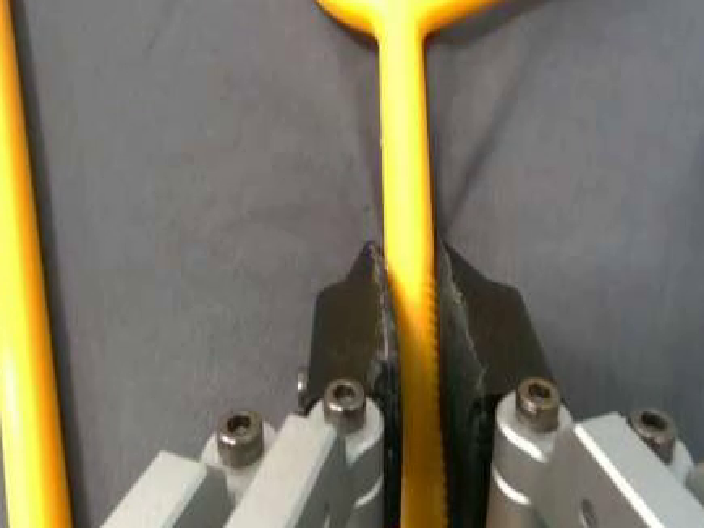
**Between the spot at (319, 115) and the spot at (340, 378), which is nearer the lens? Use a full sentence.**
Looking at the spot at (340, 378) and the spot at (319, 115), what sits nearer the lens is the spot at (340, 378).

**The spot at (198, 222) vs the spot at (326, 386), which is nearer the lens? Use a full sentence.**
Between the spot at (198, 222) and the spot at (326, 386), the one more in the foreground is the spot at (326, 386).

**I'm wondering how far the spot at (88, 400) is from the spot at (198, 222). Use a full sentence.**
The actual distance between the spot at (198, 222) and the spot at (88, 400) is close to 4.6 centimetres.

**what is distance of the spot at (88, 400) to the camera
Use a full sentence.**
The z-distance from the camera to the spot at (88, 400) is 14.0 centimetres.

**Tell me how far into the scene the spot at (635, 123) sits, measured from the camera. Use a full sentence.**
The camera sees the spot at (635, 123) at a depth of 14.4 centimetres.

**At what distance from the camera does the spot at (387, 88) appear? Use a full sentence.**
The spot at (387, 88) appears at a camera distance of 14.1 centimetres.

